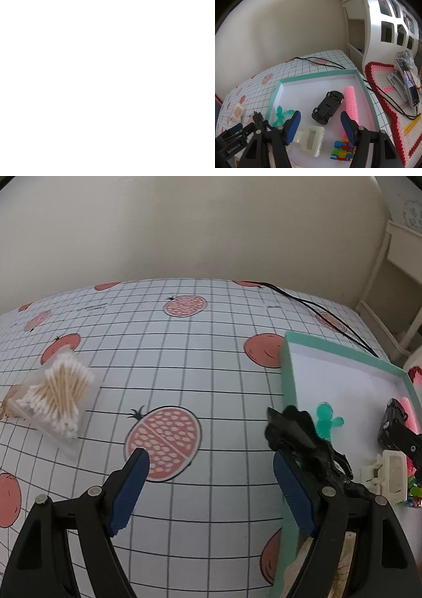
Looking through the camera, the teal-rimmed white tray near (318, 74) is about 21.4 centimetres away.
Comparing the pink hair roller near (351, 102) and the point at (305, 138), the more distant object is the pink hair roller near (351, 102).
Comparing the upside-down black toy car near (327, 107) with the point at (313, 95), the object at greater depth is the point at (313, 95).
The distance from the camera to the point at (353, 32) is 33.8 centimetres.
